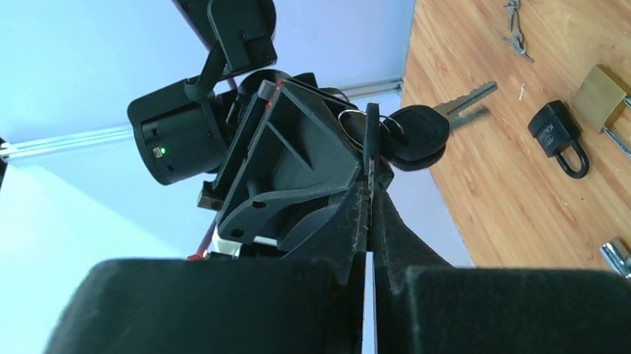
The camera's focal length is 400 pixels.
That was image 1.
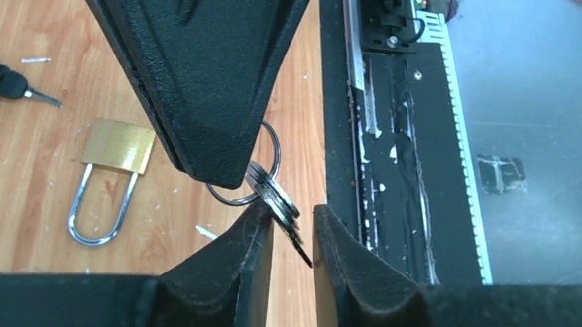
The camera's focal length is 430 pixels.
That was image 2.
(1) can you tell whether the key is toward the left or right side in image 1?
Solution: right
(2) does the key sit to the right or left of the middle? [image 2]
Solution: left
